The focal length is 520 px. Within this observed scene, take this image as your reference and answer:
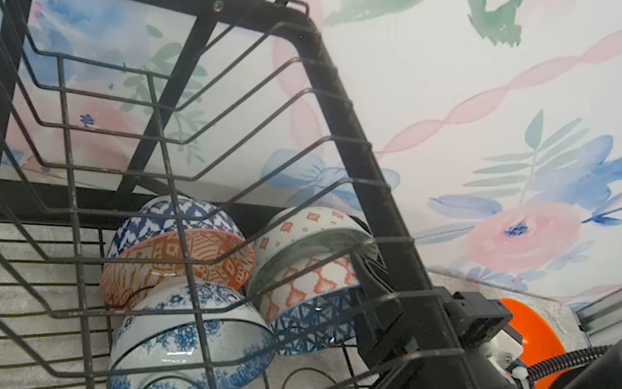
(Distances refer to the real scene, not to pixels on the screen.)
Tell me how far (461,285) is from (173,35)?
47.3 centimetres

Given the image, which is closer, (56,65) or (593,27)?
(56,65)

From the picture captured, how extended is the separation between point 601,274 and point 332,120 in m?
0.628

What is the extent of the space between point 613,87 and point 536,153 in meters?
0.080

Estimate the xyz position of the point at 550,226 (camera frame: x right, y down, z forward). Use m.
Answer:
(0.264, 0.037, 0.660)

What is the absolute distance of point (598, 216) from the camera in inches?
25.99

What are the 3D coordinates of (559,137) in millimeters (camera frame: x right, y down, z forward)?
(223, -47, 545)

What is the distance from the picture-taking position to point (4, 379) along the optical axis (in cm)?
31.7

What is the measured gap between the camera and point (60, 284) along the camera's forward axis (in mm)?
353

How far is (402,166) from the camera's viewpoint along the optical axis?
1.764ft

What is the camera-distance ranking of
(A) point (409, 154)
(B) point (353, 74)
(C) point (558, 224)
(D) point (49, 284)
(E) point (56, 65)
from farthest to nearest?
(C) point (558, 224) > (A) point (409, 154) > (B) point (353, 74) > (E) point (56, 65) > (D) point (49, 284)

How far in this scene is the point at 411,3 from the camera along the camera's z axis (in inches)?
15.90

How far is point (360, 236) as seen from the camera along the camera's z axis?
1.407 ft

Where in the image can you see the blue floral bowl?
[187,353]

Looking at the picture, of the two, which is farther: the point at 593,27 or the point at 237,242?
the point at 593,27

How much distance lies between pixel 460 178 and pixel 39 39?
1.361 ft

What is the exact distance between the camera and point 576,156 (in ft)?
1.880

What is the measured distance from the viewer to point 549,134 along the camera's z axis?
0.540 metres
